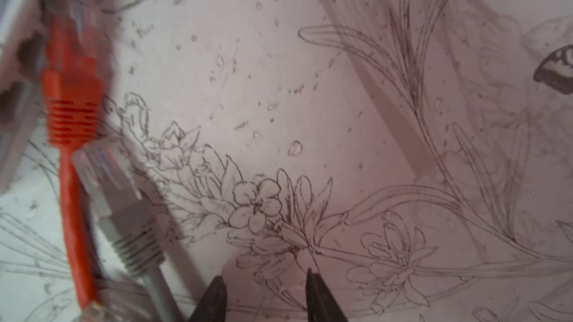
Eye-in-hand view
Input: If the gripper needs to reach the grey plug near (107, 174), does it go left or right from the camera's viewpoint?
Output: left
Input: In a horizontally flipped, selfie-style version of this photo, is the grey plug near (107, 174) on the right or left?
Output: right
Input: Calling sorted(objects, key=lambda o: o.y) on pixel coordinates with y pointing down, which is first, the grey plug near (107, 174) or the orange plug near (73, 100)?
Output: the orange plug
